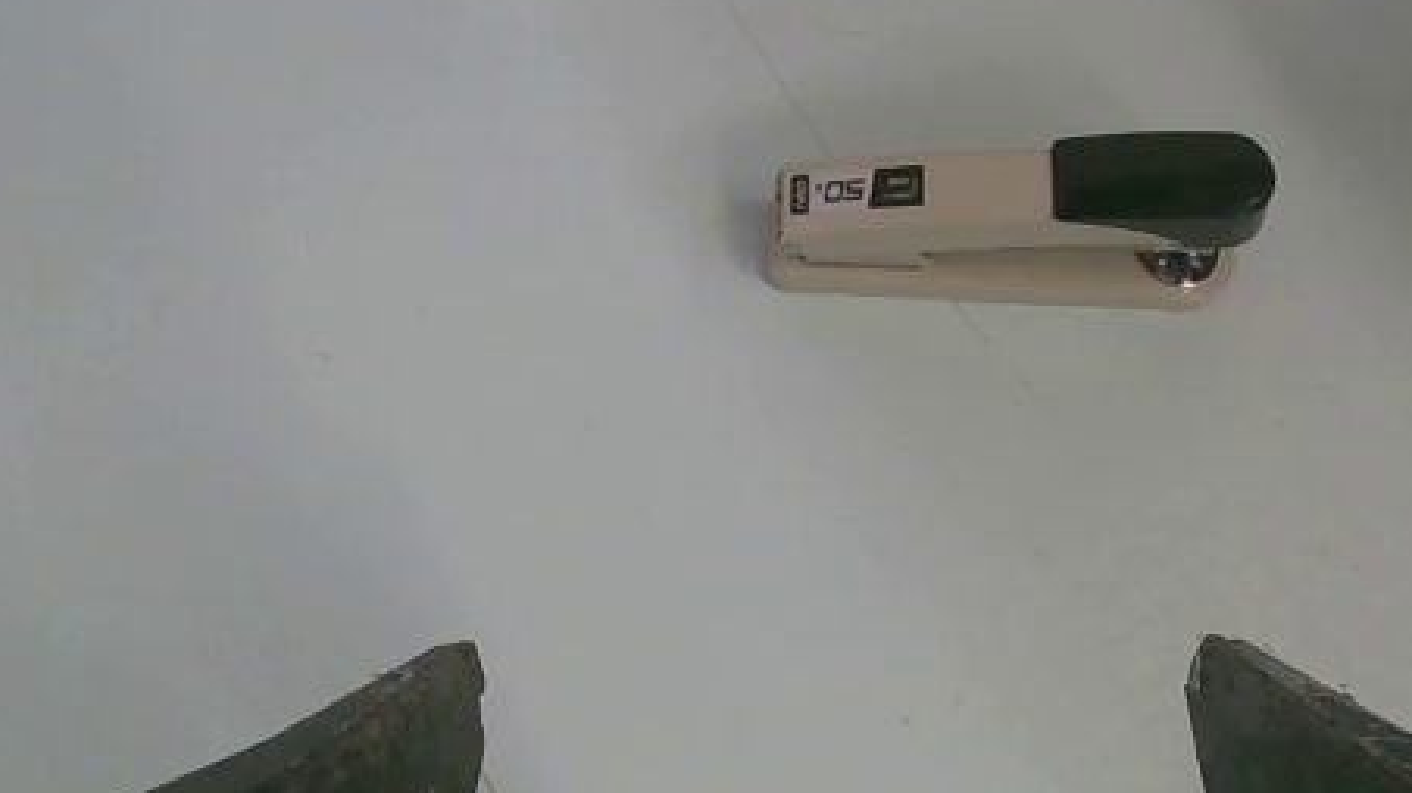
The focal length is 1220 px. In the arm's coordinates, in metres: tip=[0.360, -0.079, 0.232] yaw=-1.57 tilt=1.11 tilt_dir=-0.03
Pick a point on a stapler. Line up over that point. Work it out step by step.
Stapler: pixel (1094, 223)
Where the gripper would land: (794, 744)
Offset right in the picture ≈ 0.086 m
Offset up in the picture ≈ 0.145 m
Picture right, in the arm's axes = (cos(yaw), sin(yaw)) = (cos(-1.57), sin(-1.57)) = (0.001, -1.000)
Picture up, in the arm's axes = (-sin(yaw), cos(yaw)) = (1.000, 0.001)
Move = offset right * picture right + offset up * picture up = 0.086 * (0.001, -1.000) + 0.145 * (1.000, 0.001) = (0.145, -0.086) m
New position = tip + move = (0.360, -0.079) + (0.145, -0.086) = (0.505, -0.165) m
Distance to move = sqrt(0.145^2 + (-0.086)^2) = 0.169 m
Lined up before the move (within 0.02 m)? 0.169 >= 0.02, so no
